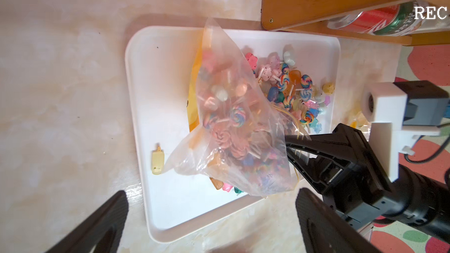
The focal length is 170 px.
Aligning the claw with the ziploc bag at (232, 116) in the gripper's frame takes 2.2 centimeters right and 0.3 centimeters up.
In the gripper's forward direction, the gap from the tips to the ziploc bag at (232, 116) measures 7.9 centimeters.
